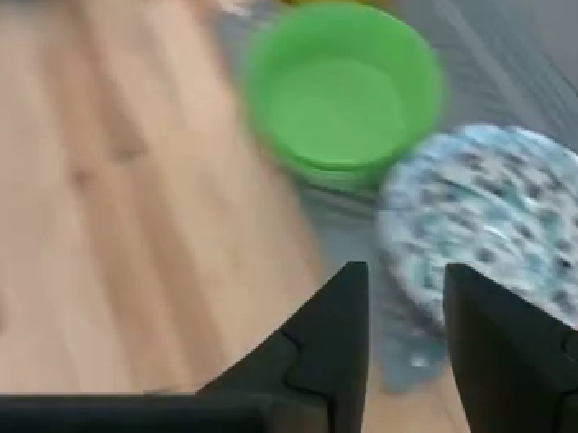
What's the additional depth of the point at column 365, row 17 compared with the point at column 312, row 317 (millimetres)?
259mm
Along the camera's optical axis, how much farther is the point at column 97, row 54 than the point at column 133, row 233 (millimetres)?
83mm
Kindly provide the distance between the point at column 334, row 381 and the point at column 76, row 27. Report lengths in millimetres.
659mm
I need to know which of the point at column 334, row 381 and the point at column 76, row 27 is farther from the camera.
The point at column 76, row 27
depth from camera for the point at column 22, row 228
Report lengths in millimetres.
543mm
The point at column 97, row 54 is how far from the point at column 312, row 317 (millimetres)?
601mm
